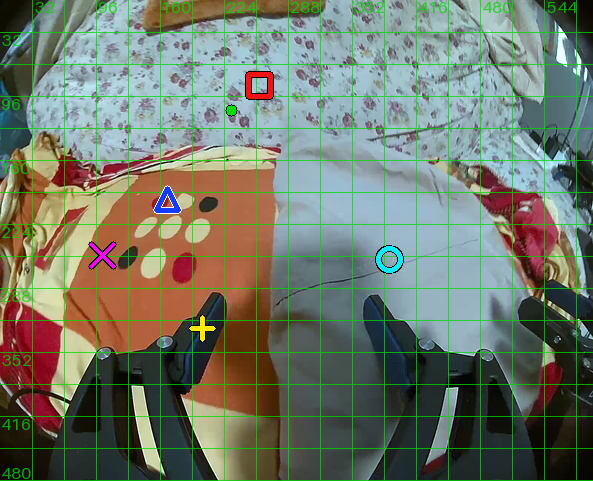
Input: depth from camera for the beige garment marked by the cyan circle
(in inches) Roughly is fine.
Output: Around 6in
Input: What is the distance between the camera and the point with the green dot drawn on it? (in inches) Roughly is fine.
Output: Around 14in
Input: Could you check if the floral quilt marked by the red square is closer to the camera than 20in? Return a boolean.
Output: True
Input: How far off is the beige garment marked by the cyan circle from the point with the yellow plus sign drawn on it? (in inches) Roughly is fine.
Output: Around 5in
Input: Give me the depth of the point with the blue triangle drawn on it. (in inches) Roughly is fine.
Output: Around 11in
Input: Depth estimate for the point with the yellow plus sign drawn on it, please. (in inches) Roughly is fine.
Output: Around 3in
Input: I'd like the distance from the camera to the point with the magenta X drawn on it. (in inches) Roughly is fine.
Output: Around 8in
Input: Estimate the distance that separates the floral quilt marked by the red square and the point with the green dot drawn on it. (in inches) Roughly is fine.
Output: Around 3in
